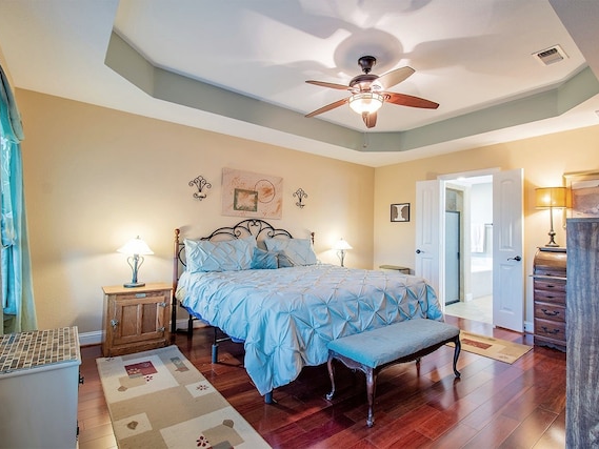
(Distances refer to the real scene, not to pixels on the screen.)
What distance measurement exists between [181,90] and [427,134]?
3.52 m

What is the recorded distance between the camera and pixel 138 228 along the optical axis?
3.92 metres

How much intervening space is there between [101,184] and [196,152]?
3.85 ft

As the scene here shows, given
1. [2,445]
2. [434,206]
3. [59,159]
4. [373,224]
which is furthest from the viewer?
[373,224]

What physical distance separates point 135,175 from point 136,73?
1.21m

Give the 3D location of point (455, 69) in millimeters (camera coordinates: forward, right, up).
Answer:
(3133, 1569, 1553)

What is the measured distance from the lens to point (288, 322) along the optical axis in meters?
2.29

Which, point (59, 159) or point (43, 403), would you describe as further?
point (59, 159)

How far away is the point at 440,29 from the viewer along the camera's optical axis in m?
2.52

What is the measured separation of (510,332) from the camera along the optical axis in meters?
4.12

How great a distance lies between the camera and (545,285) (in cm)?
363

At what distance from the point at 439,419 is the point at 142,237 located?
3.57 m

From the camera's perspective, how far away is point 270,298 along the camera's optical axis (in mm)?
2470

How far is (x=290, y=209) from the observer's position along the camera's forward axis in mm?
5216

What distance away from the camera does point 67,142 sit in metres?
3.53

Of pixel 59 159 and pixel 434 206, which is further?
pixel 434 206

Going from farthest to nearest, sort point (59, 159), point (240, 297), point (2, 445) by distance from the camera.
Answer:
1. point (59, 159)
2. point (240, 297)
3. point (2, 445)

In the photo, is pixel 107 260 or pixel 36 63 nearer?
pixel 36 63

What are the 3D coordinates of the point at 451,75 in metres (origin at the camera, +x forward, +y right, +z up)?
(3.24, 1.58, 1.55)

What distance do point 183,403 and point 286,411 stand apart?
2.52ft

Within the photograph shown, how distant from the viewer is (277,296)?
8.13 ft

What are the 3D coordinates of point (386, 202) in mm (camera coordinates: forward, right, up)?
(6173, 1721, 431)

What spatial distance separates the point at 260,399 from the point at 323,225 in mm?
3526
